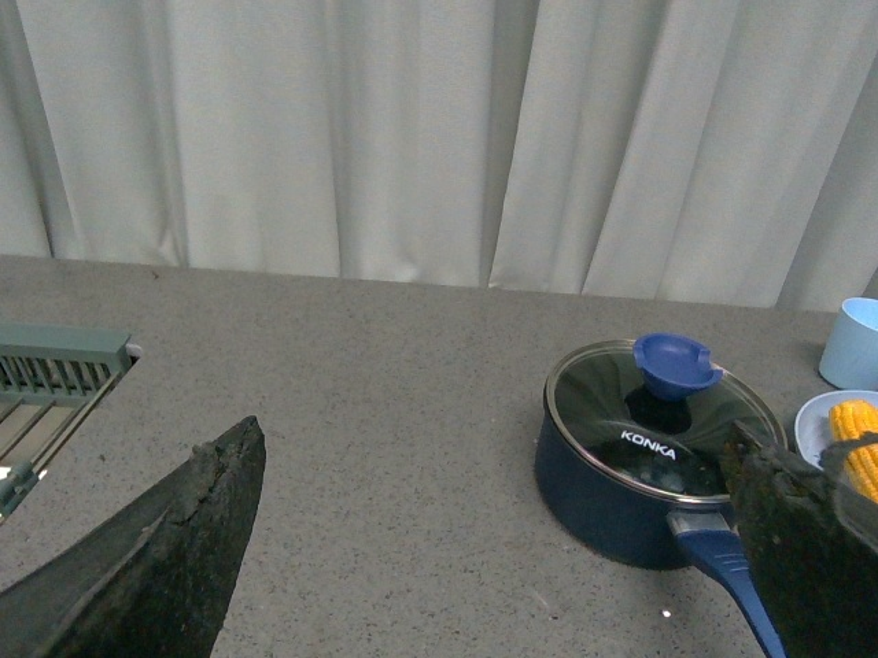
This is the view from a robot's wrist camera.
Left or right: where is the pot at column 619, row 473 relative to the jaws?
right
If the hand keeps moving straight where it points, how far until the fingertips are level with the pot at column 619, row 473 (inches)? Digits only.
7.2
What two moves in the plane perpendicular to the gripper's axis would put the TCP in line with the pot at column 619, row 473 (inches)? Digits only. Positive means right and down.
4.2, 7.3
